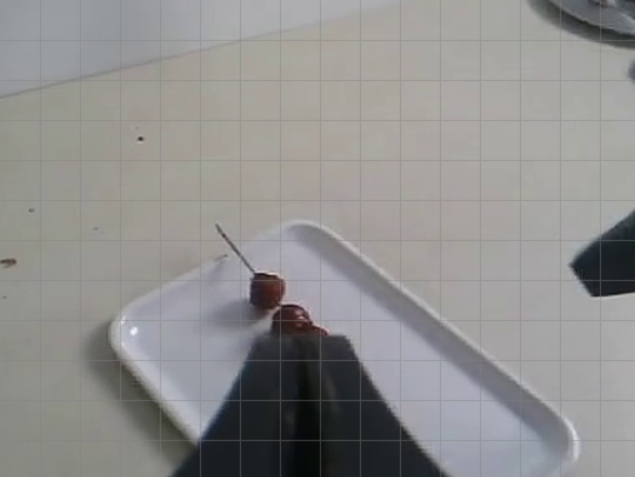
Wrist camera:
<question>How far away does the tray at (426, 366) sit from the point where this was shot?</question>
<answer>56 cm</answer>
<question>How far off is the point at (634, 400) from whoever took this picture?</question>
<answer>56 cm</answer>
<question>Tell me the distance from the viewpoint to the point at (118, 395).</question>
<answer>51 cm</answer>
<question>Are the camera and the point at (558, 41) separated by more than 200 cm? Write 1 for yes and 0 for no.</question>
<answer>0</answer>
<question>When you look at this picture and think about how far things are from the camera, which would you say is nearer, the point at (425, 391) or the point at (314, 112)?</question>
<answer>The point at (425, 391)</answer>
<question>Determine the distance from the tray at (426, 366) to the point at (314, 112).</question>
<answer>30 cm</answer>
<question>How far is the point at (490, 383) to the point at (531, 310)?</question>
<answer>8 cm</answer>
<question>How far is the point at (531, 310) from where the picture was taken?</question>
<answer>61 cm</answer>
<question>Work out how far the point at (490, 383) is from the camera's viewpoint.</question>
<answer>55 cm</answer>
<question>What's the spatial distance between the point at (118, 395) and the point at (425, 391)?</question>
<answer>19 cm</answer>
